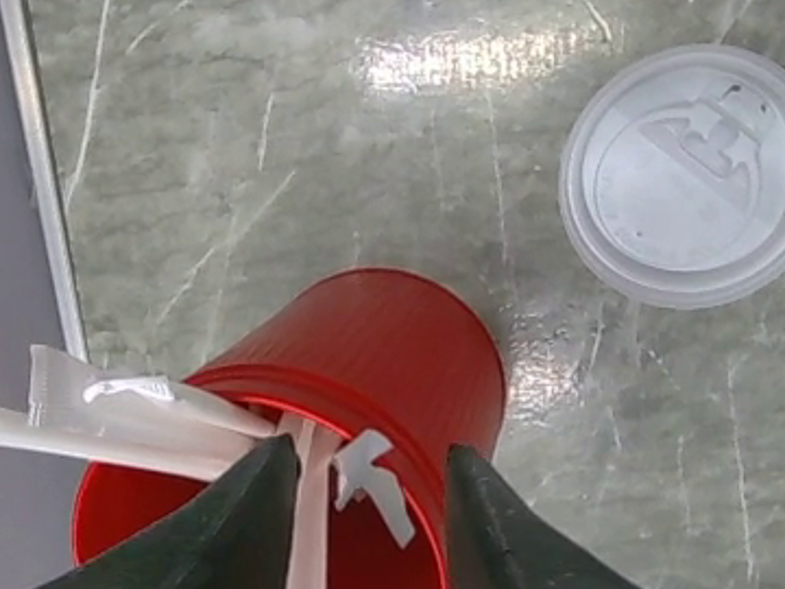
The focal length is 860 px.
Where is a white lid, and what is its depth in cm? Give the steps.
Position in the image: (698, 158)
Edges: (695, 46), (695, 308)
Apparent size = 308 − 46 = 262 px
Physical size ≈ 9.7 cm
Depth = focal length × physical size ÷ apparent size = 860 × 9.7 ÷ 262 = 31.8 cm
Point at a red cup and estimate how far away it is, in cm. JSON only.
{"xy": [378, 350], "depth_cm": 25.9}
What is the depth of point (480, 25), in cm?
31.7
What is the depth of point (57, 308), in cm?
42.4
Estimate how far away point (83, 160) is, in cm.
36.4
